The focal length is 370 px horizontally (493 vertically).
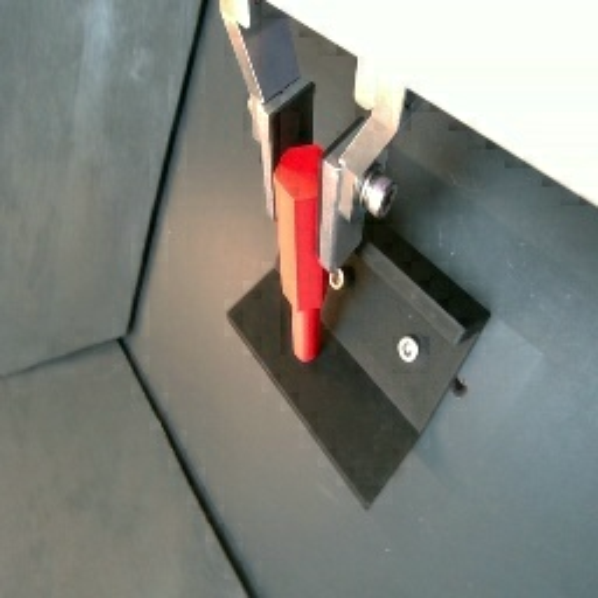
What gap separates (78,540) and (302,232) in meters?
0.31

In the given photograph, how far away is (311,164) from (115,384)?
32.1 cm

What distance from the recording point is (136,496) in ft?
1.06

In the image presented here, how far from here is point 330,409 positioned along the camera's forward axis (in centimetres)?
19.7

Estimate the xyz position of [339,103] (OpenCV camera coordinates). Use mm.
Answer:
(28, -87, 217)

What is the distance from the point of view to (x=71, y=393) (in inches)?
14.83

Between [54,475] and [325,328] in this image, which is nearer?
[325,328]

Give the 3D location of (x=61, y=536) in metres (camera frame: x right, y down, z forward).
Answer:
(-0.203, 0.157, 0.317)

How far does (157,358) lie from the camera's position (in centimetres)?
35.8

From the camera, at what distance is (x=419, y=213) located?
0.19 m

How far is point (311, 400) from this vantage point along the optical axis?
0.20 metres

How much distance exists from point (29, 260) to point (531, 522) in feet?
1.39

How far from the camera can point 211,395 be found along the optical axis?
0.31 metres

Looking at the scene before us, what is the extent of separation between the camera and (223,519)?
0.30 meters

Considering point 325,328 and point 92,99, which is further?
point 92,99

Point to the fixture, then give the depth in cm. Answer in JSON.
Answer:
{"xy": [388, 374], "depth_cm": 19.8}

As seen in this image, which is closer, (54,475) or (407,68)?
(407,68)

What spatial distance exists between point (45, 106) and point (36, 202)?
68 mm
